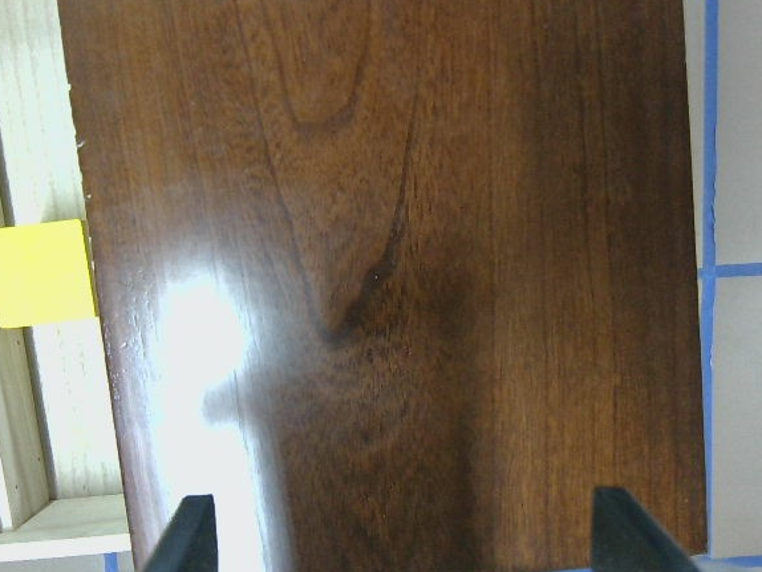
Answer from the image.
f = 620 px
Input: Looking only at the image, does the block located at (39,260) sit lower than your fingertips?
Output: No
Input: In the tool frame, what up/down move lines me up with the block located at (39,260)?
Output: 2.1 in up
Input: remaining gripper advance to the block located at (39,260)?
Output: 5.9 in
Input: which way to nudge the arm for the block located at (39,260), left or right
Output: Left
